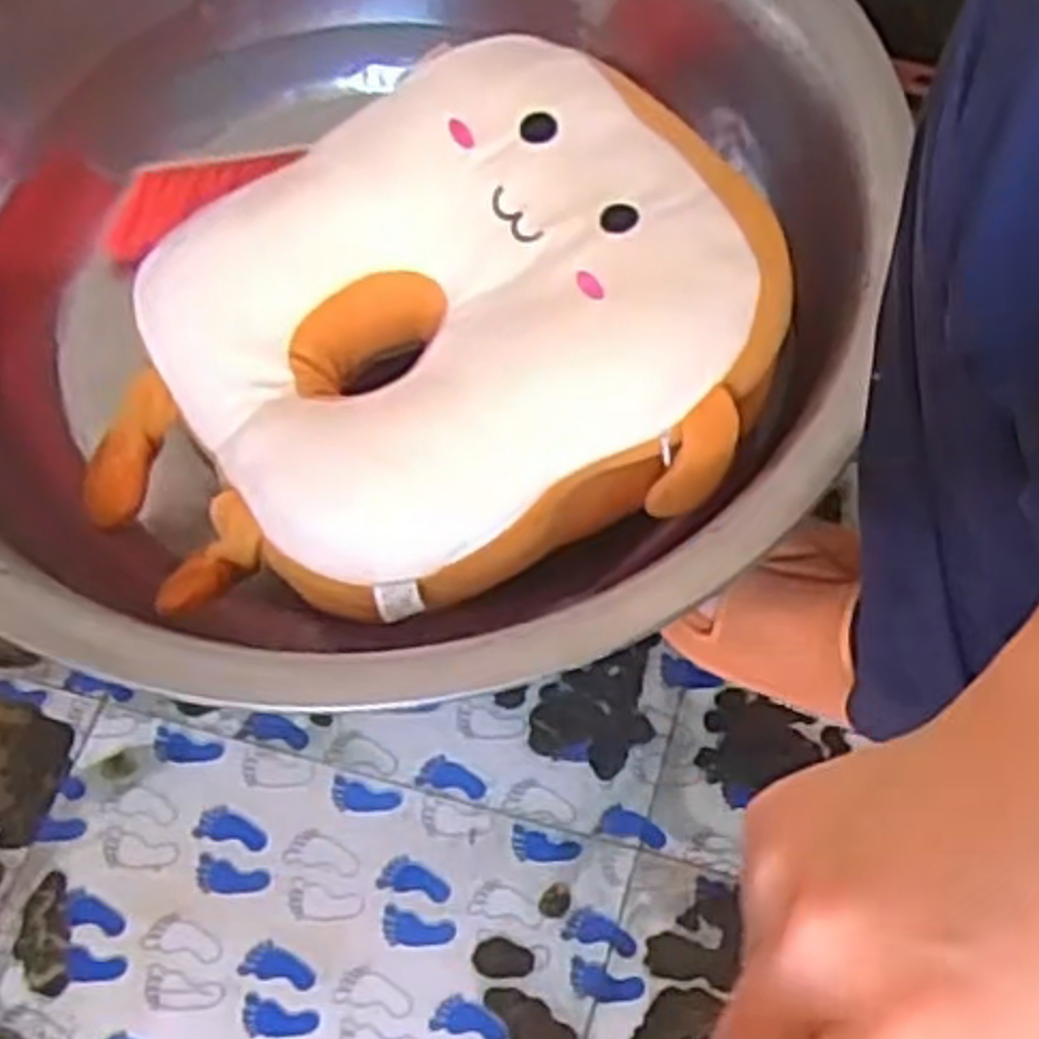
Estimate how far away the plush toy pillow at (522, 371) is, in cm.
63.9
